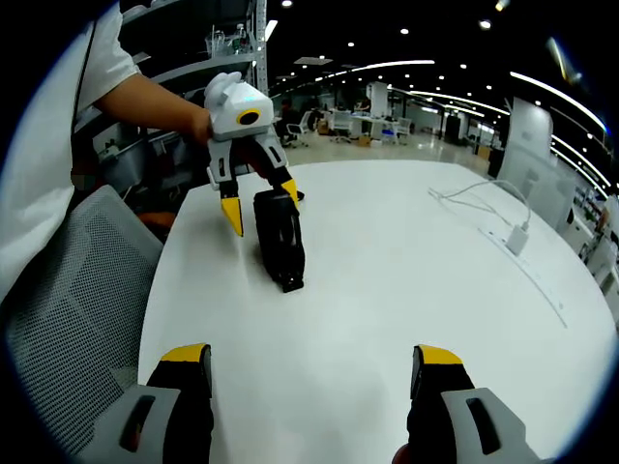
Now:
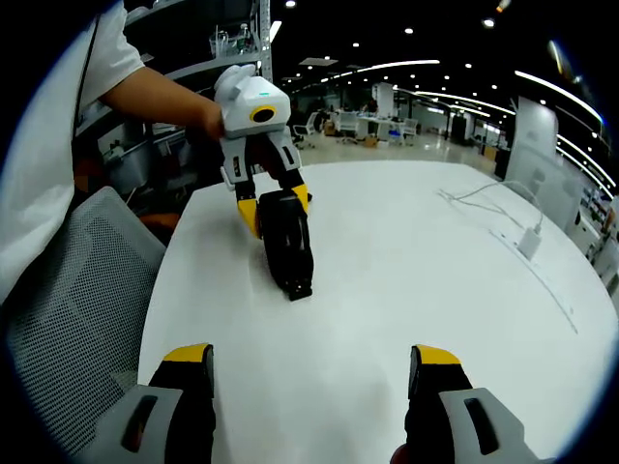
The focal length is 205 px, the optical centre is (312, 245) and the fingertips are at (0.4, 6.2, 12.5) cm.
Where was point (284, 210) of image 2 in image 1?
[279, 208]
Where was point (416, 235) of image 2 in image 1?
[405, 232]
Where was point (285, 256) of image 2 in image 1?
[279, 251]
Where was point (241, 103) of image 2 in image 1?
[229, 108]
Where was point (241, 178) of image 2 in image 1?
[225, 178]
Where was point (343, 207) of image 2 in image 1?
[335, 205]
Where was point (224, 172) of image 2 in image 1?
[210, 172]
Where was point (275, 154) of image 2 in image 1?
[263, 154]
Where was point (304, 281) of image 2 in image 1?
[296, 275]
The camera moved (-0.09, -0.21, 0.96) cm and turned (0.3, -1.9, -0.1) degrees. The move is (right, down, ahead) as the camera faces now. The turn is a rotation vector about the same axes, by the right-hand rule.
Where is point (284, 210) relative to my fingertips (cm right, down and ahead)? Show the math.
In image 1: (279, 208)
Lens distortion: small
Without the rotation = (279, 208) rotated by (-0.3, 1.9, 0.1) degrees = (286, 209)
Parallax in x = 286 − 284 = 2 px, too small to triangulate
Depth by eye ≈ 19.0 cm
Right of the camera = (x − centre x) × depth ÷ focal length = (284 − 312) × 19.0 ÷ 205 = -2.6 cm
Down from the camera = (y − centre y) × depth ÷ focal length = (210 − 245) × 19.0 ÷ 205 = -3.2 cm
Offset = (right, down, depth) − fingertips = (-2.6, -3.2, 19.0) − (0.4, 6.2, 12.5) = (-3.0, -9.4, 6.5) cm
If I closed now, would that point be between the fingertips? no
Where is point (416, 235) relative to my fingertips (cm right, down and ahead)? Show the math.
In image 1: (405, 232)
Lens distortion: small
Without the rotation = (405, 232) rotated by (-0.3, 1.9, 0.1) degrees = (413, 233)
Parallax in x = 413 − 416 = -3 px, too small to triangulate
Depth by eye ≈ 27.3 cm
Right of the camera ≈ 15.3 cm
Down from the camera ≈ -1.4 cm
Offset = (right, down, depth) − fingertips = (15.3, -1.4, 27.3) − (0.4, 6.2, 12.5) = (14.9, -7.6, 14.8) cm
If I closed now, would that point be between the fingertips? no
